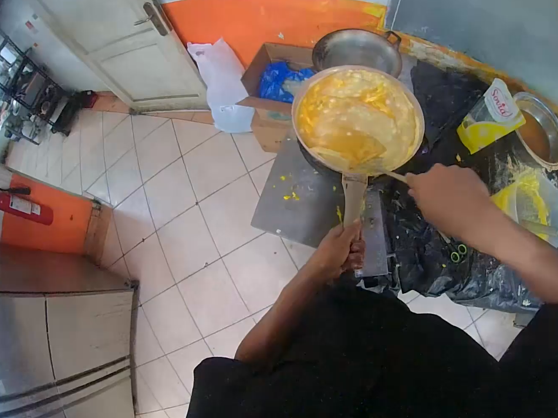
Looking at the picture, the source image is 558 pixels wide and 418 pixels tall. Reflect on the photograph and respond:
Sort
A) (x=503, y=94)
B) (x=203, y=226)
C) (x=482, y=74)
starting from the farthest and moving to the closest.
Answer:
(x=203, y=226) → (x=482, y=74) → (x=503, y=94)

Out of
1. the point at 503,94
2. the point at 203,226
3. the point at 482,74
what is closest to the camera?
the point at 503,94

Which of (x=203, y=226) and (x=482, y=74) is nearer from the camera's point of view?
(x=482, y=74)

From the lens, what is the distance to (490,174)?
62.7 cm

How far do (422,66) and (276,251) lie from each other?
1245mm

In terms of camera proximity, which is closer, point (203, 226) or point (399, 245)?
point (399, 245)

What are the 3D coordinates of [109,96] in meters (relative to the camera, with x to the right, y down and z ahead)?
(-1.538, -0.954, 1.751)

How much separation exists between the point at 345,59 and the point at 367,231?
56.7 centimetres

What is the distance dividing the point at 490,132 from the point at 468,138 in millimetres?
94

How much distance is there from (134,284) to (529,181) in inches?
79.10

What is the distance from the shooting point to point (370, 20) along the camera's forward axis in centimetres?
71.2

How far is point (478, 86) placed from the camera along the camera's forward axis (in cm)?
66.6

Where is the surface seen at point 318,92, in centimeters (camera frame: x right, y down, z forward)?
(8.4, -28.2, 57.7)

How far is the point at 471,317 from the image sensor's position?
3.724ft

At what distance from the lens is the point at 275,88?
116.8cm

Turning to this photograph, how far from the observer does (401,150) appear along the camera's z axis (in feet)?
1.717

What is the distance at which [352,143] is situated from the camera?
1.783 ft

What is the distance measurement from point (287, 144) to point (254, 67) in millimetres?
559

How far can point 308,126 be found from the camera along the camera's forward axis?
56.9 centimetres

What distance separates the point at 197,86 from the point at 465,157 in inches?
55.14

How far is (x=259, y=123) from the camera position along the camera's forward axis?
1348 mm

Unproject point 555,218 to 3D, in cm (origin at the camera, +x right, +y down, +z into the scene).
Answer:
(66.3, 1.7, 35.7)

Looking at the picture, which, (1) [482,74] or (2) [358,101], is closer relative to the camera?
(2) [358,101]
